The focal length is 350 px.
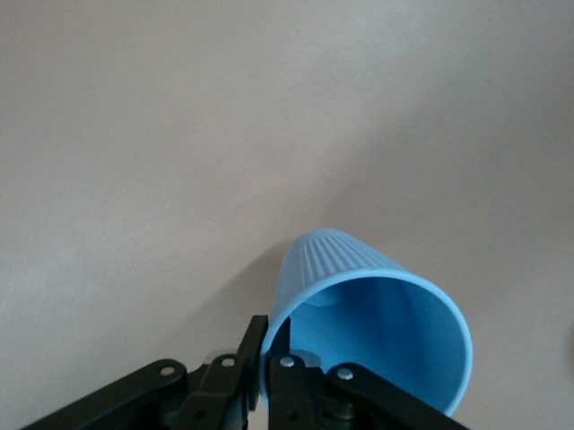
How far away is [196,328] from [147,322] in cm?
4.0

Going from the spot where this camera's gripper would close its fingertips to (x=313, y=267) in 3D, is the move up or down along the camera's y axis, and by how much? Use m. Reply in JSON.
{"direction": "up", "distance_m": 0.041}

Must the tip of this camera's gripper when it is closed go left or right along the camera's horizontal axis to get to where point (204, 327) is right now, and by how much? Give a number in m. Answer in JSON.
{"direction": "left", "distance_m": 0.061}

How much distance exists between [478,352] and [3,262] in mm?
416

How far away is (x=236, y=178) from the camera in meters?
0.275

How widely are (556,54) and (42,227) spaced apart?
1.454ft

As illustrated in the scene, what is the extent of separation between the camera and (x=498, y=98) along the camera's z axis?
29.6 centimetres

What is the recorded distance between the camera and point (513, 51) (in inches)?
11.47

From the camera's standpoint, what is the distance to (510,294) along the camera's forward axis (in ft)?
1.075

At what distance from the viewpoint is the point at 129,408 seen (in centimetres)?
9.4

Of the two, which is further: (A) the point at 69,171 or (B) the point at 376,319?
(A) the point at 69,171

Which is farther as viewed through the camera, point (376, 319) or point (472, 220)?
point (472, 220)

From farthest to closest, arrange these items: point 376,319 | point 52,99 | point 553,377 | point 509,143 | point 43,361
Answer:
1. point 553,377
2. point 509,143
3. point 43,361
4. point 52,99
5. point 376,319

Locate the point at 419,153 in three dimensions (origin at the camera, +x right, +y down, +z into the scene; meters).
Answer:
(0.109, -0.055, 0.293)

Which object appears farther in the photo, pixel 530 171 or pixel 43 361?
pixel 530 171

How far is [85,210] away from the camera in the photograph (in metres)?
0.262

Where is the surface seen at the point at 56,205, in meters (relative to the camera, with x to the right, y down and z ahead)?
(-0.175, -0.010, 0.259)

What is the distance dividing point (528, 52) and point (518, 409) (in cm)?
34.2

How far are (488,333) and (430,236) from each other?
119 millimetres

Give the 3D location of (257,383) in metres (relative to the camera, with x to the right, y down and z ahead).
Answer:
(-0.012, 0.062, 0.129)

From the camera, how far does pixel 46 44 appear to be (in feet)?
0.793

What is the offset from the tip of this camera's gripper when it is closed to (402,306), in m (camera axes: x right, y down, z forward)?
(0.076, -0.011, 0.037)

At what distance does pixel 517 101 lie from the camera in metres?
0.299

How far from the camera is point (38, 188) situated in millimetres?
255

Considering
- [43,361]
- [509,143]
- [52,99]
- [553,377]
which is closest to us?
[52,99]

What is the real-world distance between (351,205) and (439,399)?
0.554 ft

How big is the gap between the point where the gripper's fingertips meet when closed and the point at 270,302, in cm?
13.1
